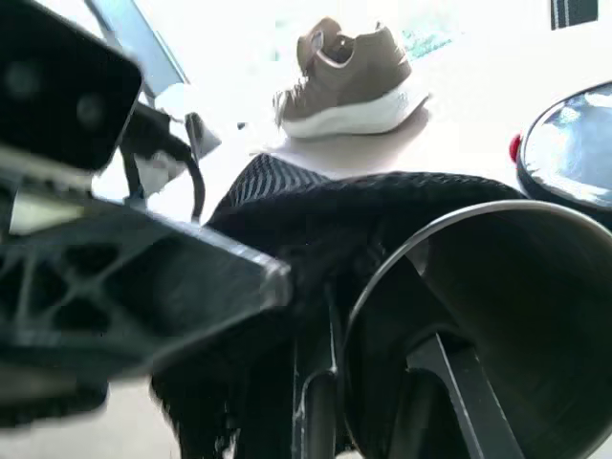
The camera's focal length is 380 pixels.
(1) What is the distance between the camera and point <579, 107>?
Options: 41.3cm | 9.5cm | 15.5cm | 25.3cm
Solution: 25.3cm
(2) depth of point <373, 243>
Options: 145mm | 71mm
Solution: 71mm
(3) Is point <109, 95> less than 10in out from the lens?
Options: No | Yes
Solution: Yes
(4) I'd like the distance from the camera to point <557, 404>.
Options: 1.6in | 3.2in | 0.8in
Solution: 3.2in
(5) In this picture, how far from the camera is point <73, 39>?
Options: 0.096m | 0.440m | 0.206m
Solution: 0.096m
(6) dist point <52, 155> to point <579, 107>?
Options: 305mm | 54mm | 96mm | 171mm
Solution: 305mm
